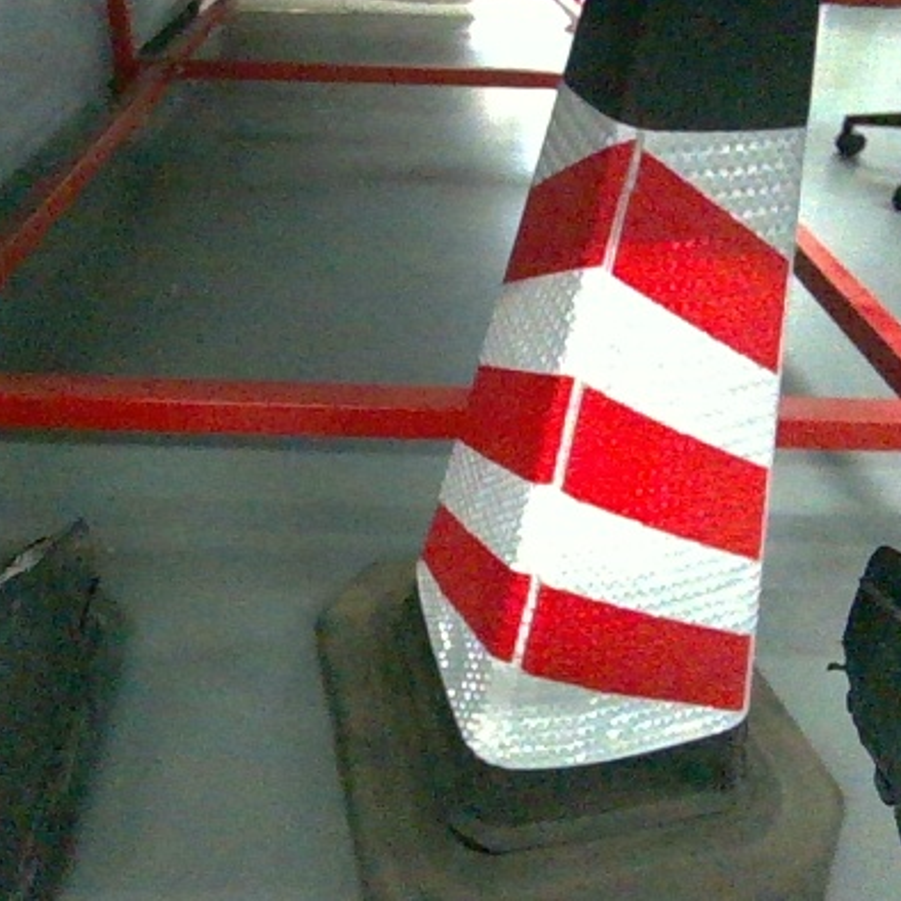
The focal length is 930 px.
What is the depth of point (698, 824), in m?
0.647
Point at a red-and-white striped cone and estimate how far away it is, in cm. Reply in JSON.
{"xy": [588, 570], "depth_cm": 54.4}
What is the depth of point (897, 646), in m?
0.090
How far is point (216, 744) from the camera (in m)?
0.717
